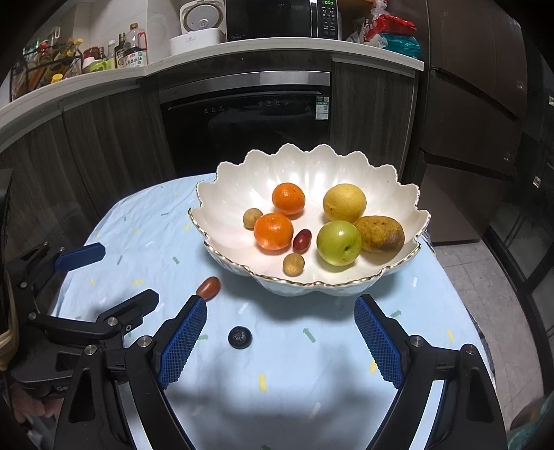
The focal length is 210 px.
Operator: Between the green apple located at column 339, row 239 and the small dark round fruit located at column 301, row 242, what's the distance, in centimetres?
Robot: 5cm
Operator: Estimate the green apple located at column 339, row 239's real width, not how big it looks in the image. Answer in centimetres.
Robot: 5cm
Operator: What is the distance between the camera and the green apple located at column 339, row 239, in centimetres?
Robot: 21cm
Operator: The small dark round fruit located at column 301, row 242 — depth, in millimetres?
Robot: 240mm
